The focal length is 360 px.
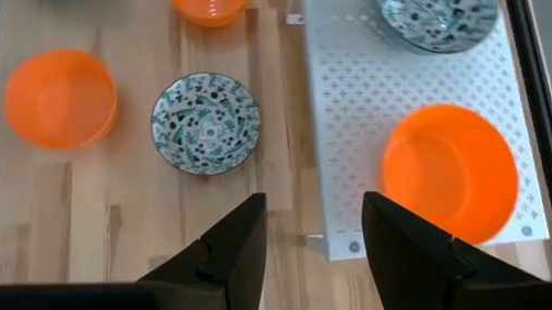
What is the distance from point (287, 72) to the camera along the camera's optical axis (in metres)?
0.485

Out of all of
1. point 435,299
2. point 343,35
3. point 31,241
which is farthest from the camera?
point 31,241

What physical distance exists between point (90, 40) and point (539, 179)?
25.31 inches

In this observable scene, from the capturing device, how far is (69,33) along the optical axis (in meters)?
0.466

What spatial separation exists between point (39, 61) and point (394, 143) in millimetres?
405

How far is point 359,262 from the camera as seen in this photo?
1.474 feet

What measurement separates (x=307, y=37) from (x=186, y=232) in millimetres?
266

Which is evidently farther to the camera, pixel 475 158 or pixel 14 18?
pixel 14 18

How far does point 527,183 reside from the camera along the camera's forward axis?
0.341m

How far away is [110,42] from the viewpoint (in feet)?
1.537

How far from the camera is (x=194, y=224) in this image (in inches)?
17.28

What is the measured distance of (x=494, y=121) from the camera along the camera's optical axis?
35.1 centimetres

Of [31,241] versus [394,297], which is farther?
[31,241]

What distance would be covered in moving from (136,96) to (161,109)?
0.234 ft

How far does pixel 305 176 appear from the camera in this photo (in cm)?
46.2

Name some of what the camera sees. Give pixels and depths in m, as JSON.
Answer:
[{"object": "orange shelf bowl", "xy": [449, 172], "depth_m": 0.327}]

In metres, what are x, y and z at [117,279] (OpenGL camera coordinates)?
(-0.184, -0.144, -0.420)

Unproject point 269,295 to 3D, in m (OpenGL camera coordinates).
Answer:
(-0.007, -0.168, -0.433)
